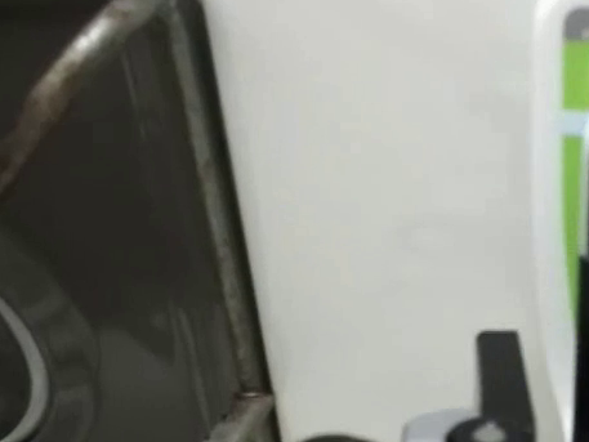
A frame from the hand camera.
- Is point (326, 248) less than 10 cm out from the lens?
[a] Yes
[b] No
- b
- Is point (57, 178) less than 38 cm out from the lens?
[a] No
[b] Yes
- b
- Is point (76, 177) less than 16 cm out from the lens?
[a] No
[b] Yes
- a
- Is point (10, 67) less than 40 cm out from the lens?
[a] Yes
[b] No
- a
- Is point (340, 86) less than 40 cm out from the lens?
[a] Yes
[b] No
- a
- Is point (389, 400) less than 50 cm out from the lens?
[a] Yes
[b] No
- a
